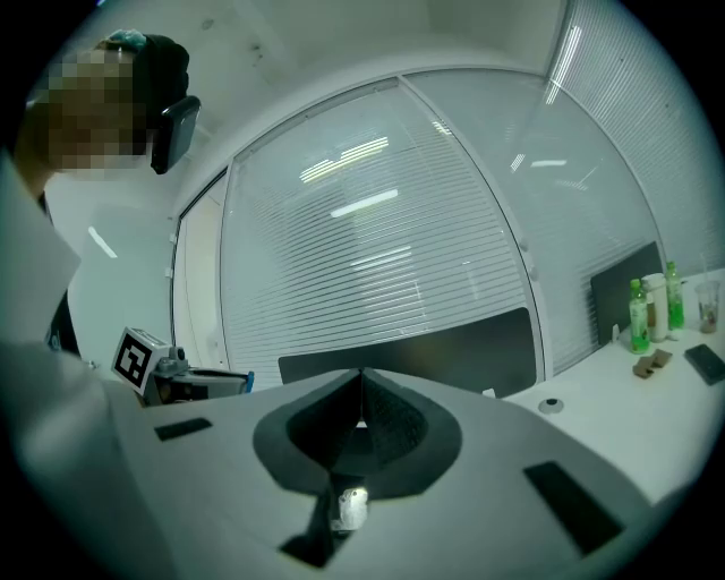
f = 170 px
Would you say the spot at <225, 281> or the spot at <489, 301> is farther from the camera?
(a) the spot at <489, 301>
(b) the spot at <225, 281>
b
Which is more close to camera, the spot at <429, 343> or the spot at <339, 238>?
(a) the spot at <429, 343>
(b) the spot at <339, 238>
a
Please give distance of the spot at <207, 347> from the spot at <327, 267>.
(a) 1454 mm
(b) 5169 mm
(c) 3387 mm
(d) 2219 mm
a
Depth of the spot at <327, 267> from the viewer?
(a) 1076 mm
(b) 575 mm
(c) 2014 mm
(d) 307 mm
b
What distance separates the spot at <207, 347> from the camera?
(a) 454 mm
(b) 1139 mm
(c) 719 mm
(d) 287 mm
b
